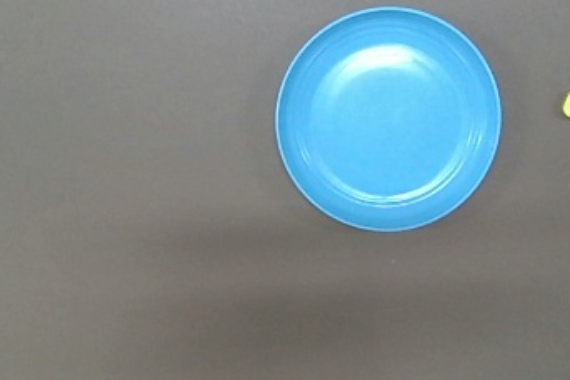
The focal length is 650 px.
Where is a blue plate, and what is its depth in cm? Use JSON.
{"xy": [389, 105], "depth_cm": 58.1}
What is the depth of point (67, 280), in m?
0.62
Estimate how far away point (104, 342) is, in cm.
63.3
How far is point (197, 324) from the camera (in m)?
0.63
